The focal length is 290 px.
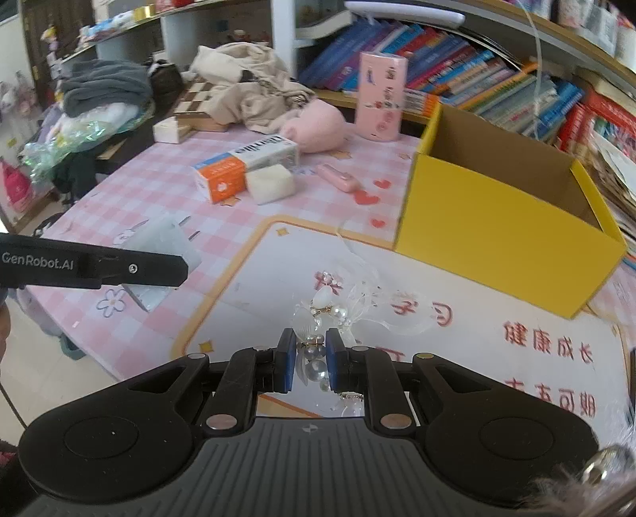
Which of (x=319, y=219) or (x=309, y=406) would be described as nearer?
(x=309, y=406)

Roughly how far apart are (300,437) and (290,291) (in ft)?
0.735

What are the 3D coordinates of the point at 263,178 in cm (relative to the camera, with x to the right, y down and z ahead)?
(-5.3, -10.8, 35.7)

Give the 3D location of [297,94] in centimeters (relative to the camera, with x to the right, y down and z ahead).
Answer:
(-1.7, -33.7, 51.8)

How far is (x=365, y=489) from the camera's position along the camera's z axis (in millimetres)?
39

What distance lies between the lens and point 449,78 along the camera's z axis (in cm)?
47.5

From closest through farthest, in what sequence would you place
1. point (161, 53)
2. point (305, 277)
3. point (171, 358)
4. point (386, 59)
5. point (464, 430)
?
point (464, 430) → point (171, 358) → point (305, 277) → point (386, 59) → point (161, 53)

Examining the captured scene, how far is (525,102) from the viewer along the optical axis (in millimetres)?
425

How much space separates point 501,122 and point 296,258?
550 millimetres

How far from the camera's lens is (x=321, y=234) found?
32.8cm

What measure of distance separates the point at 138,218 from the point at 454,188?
0.381m

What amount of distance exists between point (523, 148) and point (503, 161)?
4.0cm

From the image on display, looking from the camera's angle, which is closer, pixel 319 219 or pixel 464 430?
pixel 464 430

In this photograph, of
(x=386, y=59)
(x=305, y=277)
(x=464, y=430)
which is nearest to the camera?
(x=464, y=430)

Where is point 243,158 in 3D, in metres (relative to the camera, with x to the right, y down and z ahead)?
(-0.084, -0.142, 0.372)

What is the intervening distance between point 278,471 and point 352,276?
250 millimetres

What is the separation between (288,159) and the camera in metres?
0.406

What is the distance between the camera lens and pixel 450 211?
0.241 metres

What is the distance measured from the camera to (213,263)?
0.985 feet

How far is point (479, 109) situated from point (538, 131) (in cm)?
15.0

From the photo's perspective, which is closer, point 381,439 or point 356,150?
point 381,439

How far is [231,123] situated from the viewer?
0.568 m

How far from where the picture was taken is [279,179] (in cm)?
35.6
